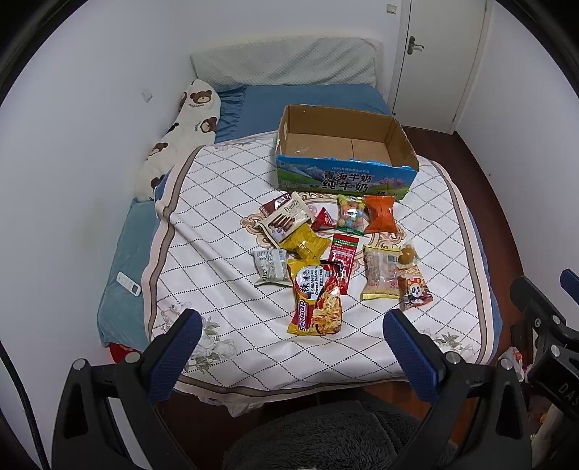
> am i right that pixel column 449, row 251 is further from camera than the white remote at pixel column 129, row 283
No.
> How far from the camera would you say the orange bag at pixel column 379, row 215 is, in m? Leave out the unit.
0.485
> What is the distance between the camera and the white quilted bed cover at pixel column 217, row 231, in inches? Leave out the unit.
19.2
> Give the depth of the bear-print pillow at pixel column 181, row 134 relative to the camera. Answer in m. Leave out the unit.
1.159
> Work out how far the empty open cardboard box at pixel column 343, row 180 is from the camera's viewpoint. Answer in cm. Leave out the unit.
49.1
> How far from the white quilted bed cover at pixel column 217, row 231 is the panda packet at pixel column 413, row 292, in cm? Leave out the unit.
45.7
